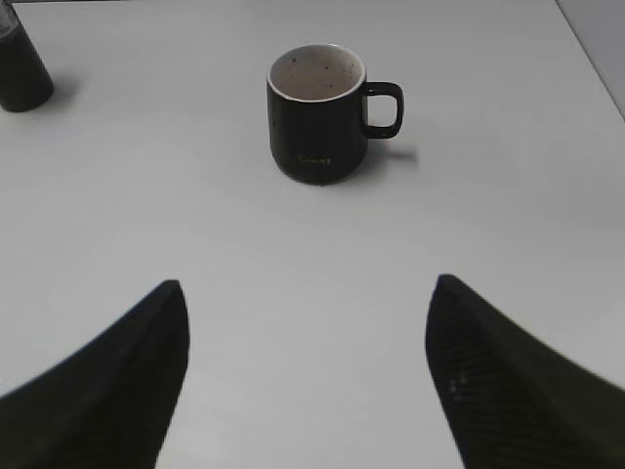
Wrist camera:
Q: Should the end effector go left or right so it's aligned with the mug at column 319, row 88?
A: right
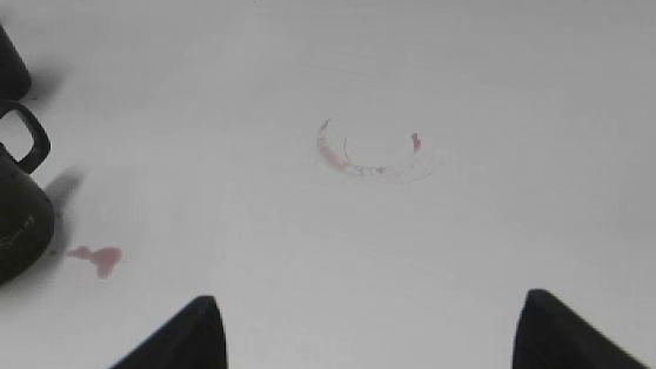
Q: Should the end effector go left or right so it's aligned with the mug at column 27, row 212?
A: left
